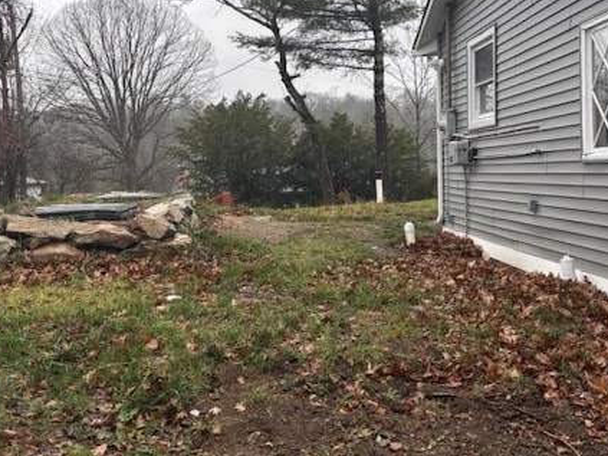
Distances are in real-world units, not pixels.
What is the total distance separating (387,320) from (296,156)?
15479 millimetres

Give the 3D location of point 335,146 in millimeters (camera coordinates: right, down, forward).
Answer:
(1080, -2804, 20628)

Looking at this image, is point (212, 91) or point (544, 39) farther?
point (212, 91)

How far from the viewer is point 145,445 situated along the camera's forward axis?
3205 mm

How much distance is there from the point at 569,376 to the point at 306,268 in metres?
3.62

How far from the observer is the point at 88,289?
6.02 meters

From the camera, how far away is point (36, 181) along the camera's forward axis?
23.9 metres

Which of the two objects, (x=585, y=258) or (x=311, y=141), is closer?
(x=585, y=258)

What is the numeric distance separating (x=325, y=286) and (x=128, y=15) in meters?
28.4

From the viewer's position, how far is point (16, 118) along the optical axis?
53.7 ft

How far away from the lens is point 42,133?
2143cm

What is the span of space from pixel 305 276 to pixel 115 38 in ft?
91.2

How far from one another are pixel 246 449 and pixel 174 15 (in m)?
31.1

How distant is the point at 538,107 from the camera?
665 cm

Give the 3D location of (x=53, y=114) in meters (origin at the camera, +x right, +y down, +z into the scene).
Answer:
(-11.05, -5.03, 26.70)

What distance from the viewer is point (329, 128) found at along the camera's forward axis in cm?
2073

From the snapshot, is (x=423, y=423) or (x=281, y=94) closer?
(x=423, y=423)

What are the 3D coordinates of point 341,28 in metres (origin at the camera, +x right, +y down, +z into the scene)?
(1.23, -6.56, 19.63)

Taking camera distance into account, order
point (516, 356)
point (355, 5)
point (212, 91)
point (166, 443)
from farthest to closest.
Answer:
point (212, 91)
point (355, 5)
point (516, 356)
point (166, 443)

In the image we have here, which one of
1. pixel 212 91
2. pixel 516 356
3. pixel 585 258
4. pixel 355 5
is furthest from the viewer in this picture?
pixel 212 91

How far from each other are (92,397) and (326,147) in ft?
56.8

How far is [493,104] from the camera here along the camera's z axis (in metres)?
7.90

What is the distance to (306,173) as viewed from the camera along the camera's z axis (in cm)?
2046
